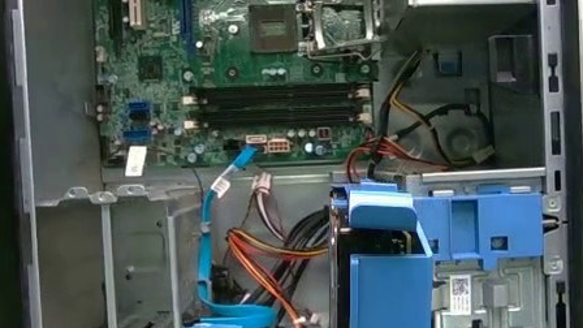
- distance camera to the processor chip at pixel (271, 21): 18 inches
